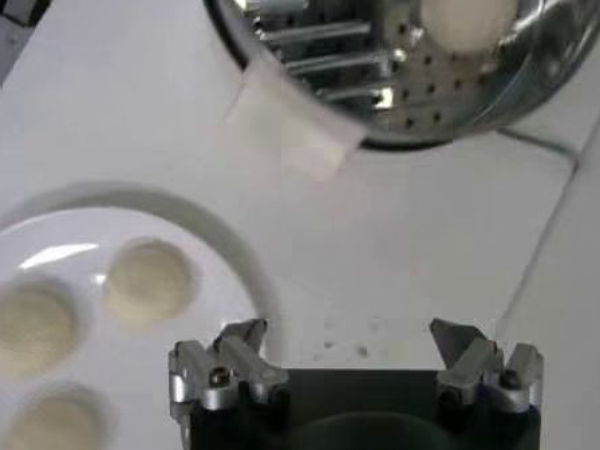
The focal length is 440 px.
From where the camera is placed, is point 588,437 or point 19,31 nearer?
point 588,437

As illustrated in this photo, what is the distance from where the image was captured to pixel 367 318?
50.4 cm

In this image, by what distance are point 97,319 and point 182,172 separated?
17.1cm

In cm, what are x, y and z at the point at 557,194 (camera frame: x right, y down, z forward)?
(32.9, -3.8, 53.5)

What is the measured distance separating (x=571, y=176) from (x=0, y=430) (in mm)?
696

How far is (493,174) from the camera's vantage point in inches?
20.48

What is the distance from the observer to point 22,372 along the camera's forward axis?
413mm

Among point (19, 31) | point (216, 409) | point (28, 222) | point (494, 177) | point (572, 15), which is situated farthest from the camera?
point (19, 31)

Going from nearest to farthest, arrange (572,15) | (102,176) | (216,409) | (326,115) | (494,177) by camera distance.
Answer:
(216,409), (326,115), (572,15), (102,176), (494,177)

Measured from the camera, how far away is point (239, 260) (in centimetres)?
47.8

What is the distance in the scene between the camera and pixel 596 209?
0.49 m

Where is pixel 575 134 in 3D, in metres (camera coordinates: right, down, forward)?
(0.353, -0.116, 0.536)

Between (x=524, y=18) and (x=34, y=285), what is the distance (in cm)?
50.7

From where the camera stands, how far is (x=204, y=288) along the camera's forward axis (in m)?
0.46

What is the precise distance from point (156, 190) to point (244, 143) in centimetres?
10.3

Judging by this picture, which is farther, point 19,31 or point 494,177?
point 19,31

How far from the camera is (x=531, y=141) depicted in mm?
523

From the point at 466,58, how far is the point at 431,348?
0.33m

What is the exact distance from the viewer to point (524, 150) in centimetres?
52.5

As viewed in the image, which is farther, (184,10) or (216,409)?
(184,10)

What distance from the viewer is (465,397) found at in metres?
0.14

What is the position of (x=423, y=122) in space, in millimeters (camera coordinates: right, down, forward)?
(100, -83, 348)

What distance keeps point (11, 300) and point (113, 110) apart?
202mm
